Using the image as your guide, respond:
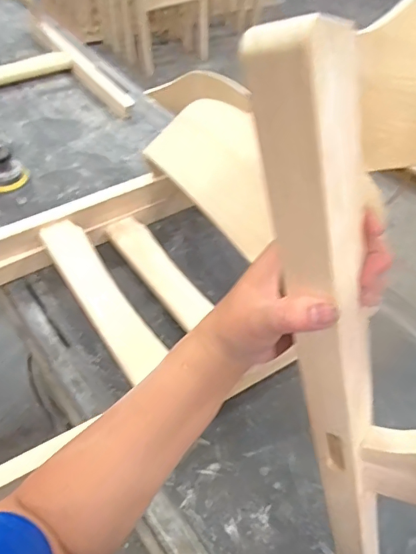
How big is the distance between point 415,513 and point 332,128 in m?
0.74

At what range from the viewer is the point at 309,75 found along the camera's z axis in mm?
197

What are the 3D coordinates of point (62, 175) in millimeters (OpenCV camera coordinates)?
(-383, -264, 1254)

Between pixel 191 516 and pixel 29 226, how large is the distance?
2.145ft

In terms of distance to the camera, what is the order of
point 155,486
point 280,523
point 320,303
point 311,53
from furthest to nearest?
point 280,523 → point 155,486 → point 320,303 → point 311,53

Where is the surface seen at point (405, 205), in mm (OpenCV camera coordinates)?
(999, -357, 2551)

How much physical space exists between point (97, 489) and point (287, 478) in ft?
1.64

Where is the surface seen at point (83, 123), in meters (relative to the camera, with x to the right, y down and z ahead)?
(-0.364, -0.443, 1.409)

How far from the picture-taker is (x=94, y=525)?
0.34m

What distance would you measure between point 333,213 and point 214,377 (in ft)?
0.50

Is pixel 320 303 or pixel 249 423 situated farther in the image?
pixel 249 423

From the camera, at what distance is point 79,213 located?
101.8 centimetres

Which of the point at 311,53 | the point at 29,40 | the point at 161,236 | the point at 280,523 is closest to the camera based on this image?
the point at 311,53

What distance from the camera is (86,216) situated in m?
1.03

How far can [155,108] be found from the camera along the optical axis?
152.0 centimetres

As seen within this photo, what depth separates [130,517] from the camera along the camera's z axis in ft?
1.18

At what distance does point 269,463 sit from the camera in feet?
2.55

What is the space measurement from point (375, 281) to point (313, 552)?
1.851 ft

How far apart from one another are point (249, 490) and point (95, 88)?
4.195 ft

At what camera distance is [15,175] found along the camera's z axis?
1.21 m

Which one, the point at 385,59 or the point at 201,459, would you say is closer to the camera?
the point at 385,59

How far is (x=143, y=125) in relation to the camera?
4.804ft

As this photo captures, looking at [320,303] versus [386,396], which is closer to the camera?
[320,303]
